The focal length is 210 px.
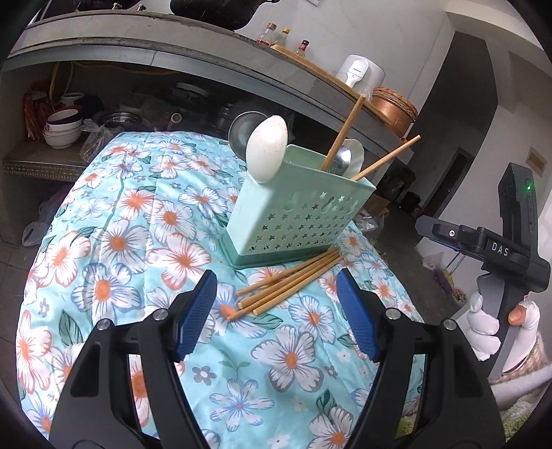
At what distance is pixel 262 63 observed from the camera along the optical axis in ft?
1.223

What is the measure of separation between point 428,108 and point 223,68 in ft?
18.157

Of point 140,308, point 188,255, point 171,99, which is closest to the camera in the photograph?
point 140,308

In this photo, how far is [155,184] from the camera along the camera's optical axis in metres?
0.270

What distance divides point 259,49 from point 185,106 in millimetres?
489

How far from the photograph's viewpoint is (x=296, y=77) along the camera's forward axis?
0.422 meters

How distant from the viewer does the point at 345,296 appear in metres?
0.101

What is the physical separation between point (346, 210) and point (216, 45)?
409 mm

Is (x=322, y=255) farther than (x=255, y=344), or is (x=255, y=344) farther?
(x=322, y=255)

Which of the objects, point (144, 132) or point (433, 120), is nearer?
point (144, 132)

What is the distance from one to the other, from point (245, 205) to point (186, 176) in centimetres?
15.3

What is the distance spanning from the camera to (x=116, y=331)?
59mm

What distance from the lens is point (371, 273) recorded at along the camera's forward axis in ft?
1.184

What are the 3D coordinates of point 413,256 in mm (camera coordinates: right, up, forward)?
(1617, -437, 2123)

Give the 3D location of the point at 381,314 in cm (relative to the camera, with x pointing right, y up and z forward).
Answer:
(4.3, -4.0, 7.5)

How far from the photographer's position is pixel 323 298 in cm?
26.3

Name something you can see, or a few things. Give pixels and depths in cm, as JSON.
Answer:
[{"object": "floral cloth", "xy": [137, 242], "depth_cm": 18.5}, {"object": "white spoon", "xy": [267, 152], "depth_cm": 15.9}, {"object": "metal ladle", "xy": [246, 130], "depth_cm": 17.7}, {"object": "mint-green perforated utensil holder", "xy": [293, 218], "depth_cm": 23.9}]

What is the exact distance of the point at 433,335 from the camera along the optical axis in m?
0.059
